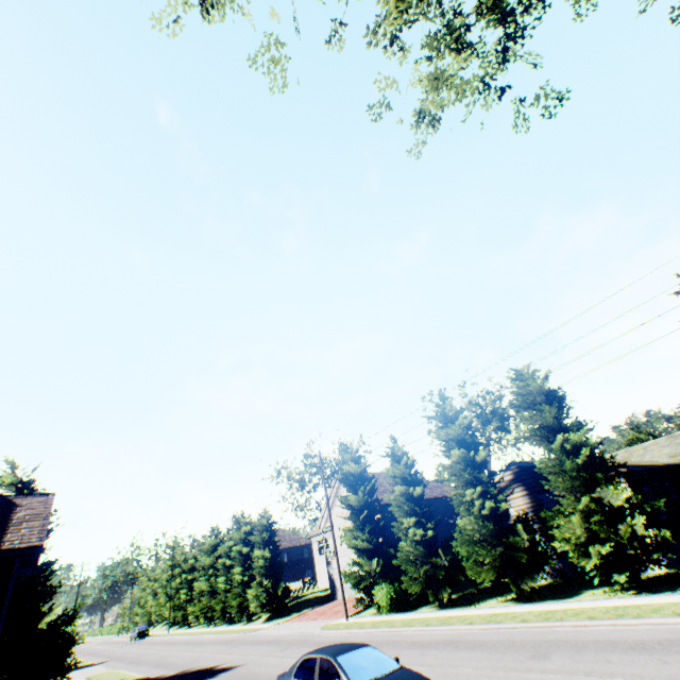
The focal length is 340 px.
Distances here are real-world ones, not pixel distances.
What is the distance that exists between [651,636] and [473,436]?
12889 millimetres

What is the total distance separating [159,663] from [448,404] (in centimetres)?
2917

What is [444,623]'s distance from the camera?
54.0ft

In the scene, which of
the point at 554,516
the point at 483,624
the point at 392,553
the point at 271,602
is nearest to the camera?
the point at 483,624

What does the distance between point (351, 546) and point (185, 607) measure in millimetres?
46109

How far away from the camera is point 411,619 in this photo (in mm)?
18938

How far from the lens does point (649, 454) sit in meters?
26.7

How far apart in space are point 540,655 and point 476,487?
1040 centimetres

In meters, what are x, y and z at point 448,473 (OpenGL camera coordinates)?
(6.96, -8.52, -21.73)

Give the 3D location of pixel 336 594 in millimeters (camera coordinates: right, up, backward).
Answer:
(-386, -26429, -35312)

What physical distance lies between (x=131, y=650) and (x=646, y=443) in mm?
58010

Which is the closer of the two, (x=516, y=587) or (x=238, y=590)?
(x=516, y=587)

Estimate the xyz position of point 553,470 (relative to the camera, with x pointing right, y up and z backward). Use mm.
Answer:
(10534, -6436, -16812)

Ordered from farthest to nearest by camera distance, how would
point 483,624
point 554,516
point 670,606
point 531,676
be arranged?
point 554,516
point 483,624
point 670,606
point 531,676

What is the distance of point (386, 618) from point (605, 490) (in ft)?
49.4

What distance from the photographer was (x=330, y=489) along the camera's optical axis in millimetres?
38469

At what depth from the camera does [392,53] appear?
10977 mm

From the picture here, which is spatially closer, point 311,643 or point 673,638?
point 673,638

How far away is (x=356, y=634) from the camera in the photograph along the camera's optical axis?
19.2m

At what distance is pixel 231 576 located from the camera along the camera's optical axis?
40.8 metres

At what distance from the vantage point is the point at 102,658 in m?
39.1

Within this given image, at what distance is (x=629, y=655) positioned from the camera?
8.91 metres

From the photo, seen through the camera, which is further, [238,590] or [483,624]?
[238,590]
